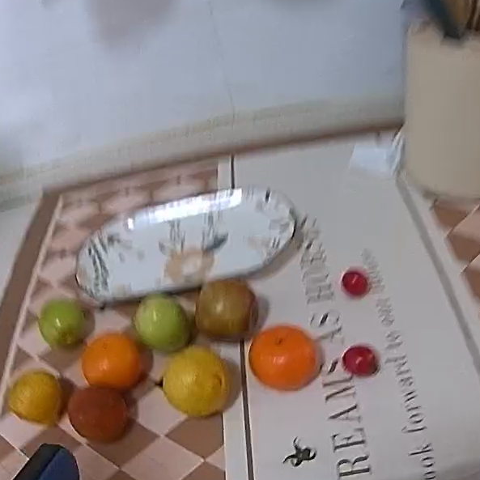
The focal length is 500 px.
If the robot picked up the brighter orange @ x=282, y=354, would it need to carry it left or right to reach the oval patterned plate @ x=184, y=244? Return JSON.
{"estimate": "left"}
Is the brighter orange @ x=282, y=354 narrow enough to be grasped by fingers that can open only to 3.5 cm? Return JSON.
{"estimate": false}
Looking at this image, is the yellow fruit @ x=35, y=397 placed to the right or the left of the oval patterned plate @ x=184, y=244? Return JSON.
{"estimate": "left"}
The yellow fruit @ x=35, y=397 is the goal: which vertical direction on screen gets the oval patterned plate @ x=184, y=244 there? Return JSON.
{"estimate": "down"}
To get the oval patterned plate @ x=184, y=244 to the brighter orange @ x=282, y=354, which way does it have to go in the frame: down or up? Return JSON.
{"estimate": "down"}
